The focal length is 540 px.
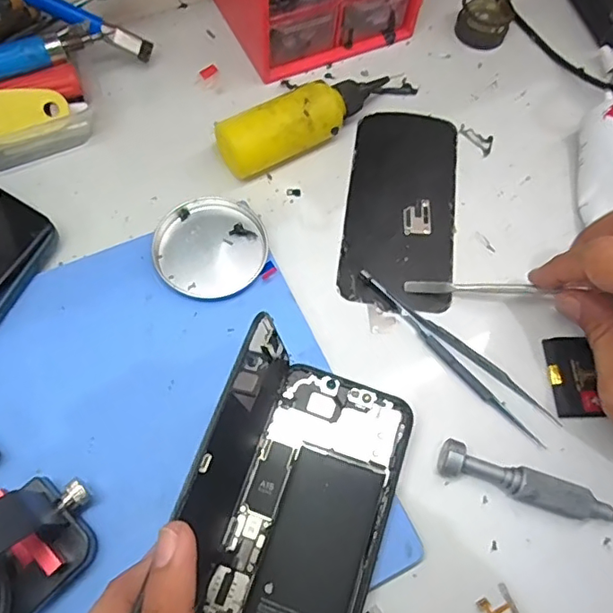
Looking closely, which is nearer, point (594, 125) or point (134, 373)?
point (134, 373)

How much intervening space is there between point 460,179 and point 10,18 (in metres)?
0.283

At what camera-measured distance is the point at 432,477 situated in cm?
27.9

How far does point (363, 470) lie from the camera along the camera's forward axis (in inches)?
10.36

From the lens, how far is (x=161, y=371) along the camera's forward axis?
0.289 metres

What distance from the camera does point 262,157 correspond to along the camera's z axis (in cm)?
33.3

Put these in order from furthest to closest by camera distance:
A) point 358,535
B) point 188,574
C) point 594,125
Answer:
point 594,125
point 358,535
point 188,574

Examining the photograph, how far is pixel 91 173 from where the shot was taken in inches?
13.68

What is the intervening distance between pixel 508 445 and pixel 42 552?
225mm

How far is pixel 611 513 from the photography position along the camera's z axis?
0.264m

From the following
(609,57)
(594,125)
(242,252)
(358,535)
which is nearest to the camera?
(358,535)

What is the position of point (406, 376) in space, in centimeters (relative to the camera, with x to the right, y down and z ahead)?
(5.6, 3.9, 30.1)

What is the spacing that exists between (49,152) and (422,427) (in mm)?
285

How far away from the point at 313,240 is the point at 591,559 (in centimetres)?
22.3

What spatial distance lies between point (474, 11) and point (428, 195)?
0.175 m

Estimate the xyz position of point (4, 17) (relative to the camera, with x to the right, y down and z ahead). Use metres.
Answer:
(-0.166, -0.159, 0.298)

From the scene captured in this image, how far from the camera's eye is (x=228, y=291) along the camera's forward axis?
0.306 m

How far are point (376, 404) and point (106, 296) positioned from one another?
0.531ft

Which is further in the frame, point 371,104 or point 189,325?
point 371,104

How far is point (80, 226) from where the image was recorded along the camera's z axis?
12.91 inches

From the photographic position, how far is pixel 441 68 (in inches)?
15.56

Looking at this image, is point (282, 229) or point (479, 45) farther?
point (479, 45)

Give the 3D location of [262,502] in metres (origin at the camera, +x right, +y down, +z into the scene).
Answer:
(-0.021, 0.093, 0.255)
